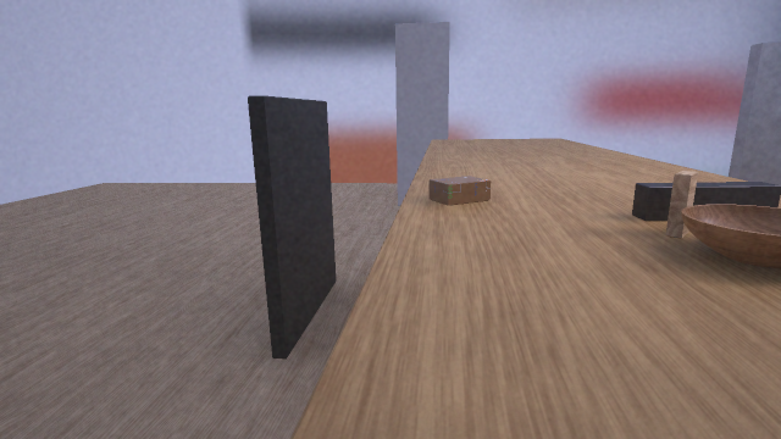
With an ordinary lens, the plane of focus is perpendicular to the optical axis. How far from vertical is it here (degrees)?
14
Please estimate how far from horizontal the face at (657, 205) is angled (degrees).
90
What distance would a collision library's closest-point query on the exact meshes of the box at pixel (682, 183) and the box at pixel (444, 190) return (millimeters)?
203
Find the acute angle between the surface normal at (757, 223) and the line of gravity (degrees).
49
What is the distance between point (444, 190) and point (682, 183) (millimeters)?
242
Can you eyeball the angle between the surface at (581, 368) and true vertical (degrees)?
90
